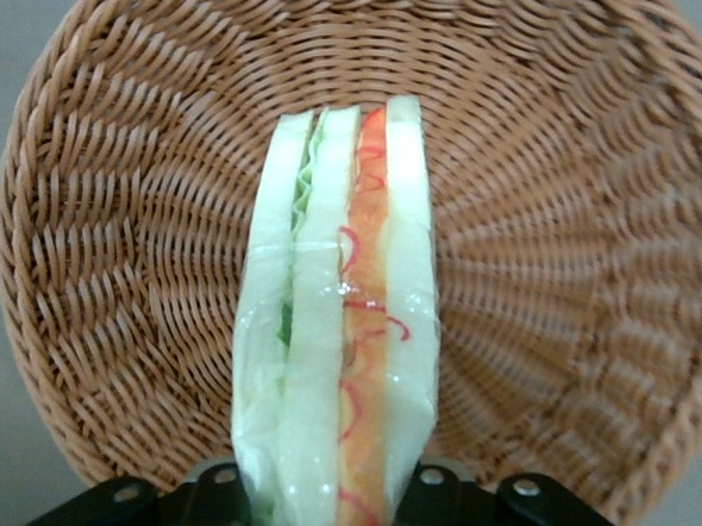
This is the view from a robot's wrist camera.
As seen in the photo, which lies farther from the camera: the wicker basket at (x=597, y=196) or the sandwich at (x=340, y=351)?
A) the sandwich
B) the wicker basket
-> B
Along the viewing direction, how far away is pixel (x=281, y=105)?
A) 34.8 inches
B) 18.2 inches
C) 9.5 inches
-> C
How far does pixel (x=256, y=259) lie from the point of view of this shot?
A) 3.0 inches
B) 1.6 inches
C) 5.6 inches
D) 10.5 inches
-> C
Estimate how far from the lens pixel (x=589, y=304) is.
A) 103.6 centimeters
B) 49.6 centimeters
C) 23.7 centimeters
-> C
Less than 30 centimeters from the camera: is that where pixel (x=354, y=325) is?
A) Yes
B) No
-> A
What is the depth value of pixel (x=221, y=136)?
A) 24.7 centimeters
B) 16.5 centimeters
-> A
